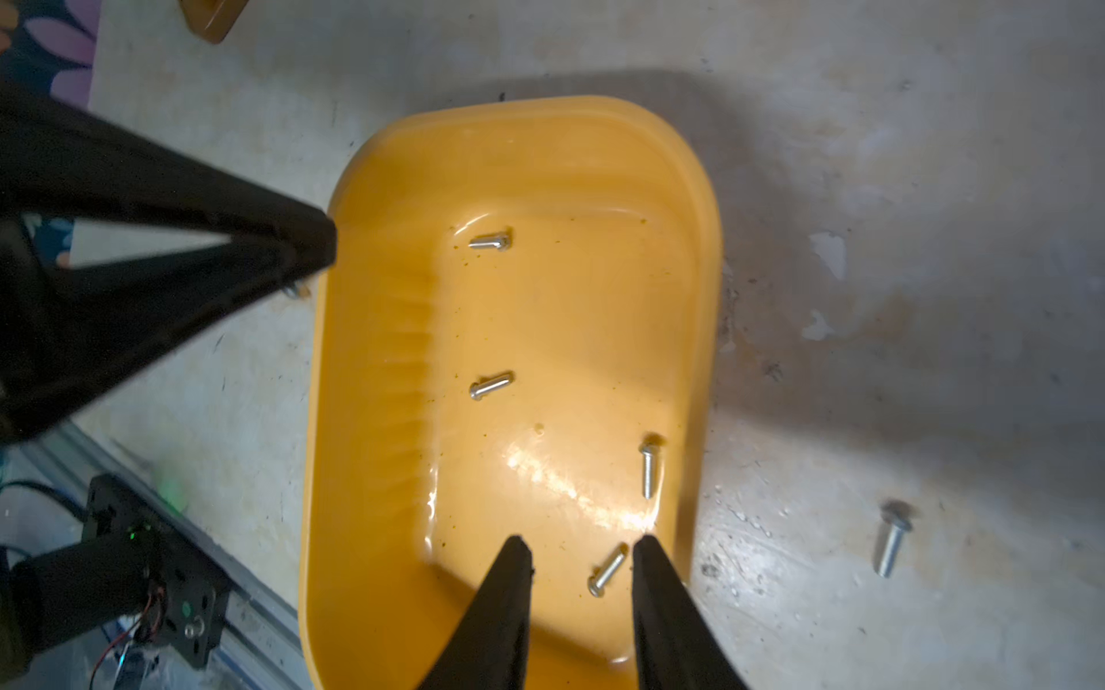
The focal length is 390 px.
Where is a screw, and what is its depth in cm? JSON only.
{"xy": [616, 559], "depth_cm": 18.5}
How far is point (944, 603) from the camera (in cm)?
14.2
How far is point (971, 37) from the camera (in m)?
0.14
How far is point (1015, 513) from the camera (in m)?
0.14
